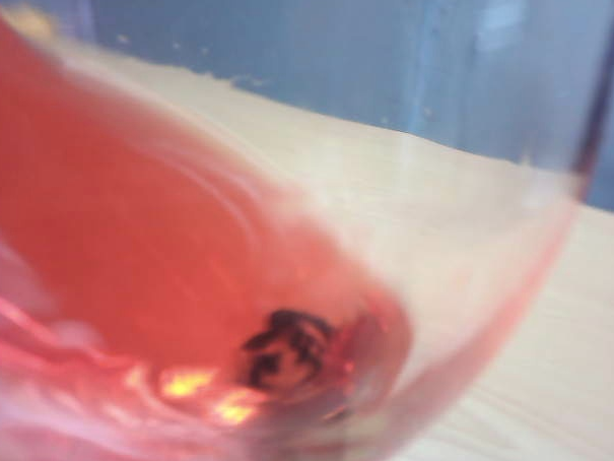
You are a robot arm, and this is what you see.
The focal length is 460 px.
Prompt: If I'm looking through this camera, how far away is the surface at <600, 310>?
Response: 14.8 in or so.

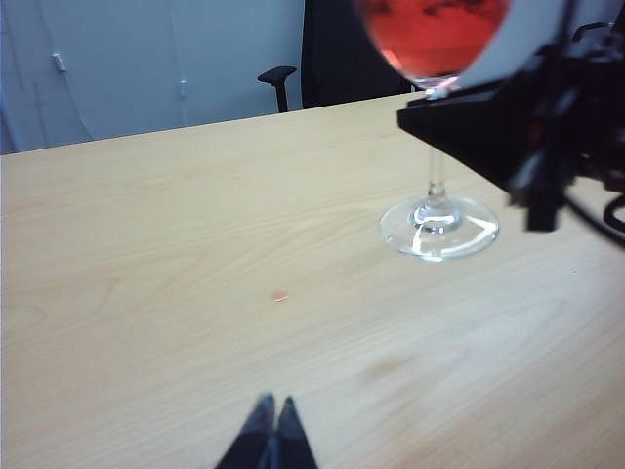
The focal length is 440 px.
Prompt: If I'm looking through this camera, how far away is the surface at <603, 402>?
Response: 10.6 in or so.

